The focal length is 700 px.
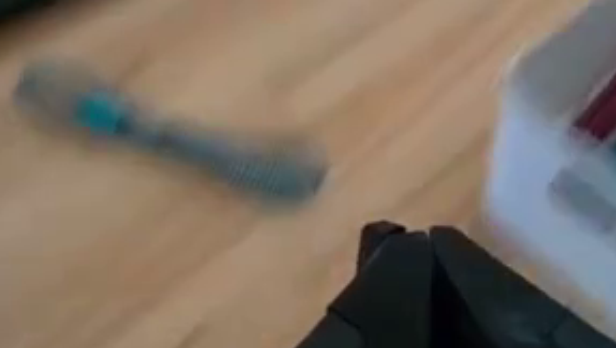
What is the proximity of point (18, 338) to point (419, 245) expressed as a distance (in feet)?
0.79

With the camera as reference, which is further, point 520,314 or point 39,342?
point 39,342

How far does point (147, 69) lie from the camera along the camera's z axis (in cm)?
37.9

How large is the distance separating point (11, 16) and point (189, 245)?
0.18 m

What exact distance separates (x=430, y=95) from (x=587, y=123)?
0.282 ft

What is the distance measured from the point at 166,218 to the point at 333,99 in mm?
111

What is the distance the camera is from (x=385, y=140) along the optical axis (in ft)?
1.19

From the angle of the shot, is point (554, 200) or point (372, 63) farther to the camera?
point (372, 63)

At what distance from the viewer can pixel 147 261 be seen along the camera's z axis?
314 mm

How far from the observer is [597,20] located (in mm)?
320

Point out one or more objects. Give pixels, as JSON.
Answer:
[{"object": "teal cable", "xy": [172, 136]}]

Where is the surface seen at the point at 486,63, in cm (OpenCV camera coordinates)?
(10.6, -6.6, 40.3)

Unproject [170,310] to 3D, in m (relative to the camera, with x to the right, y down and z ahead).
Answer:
(-0.057, 0.057, 0.301)

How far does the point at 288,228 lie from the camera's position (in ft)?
1.08

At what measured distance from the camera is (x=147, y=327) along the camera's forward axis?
29.6 cm

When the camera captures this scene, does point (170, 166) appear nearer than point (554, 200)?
No

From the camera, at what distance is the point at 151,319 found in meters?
0.30

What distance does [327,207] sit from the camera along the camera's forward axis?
336 mm
